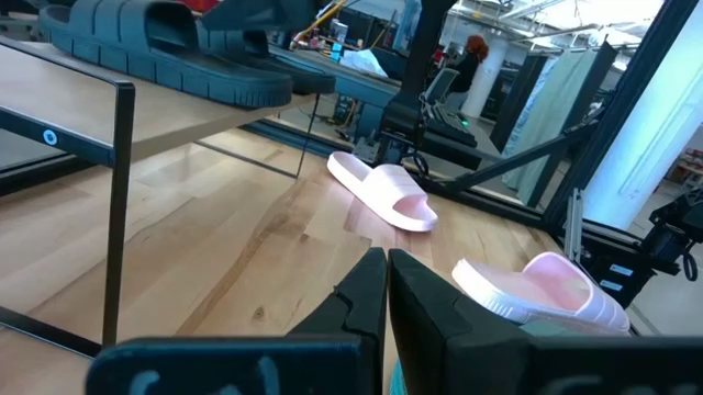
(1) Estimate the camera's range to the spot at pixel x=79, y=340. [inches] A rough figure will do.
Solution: 10 inches.
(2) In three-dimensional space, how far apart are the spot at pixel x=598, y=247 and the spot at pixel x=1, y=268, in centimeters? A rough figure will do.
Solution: 88 centimeters.
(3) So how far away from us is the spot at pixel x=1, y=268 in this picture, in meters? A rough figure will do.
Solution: 0.29 meters.
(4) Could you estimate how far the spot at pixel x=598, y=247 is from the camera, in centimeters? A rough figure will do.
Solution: 70 centimeters.
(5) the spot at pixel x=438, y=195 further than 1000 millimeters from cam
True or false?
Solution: False.
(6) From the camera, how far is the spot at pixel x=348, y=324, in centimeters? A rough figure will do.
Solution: 6 centimeters.
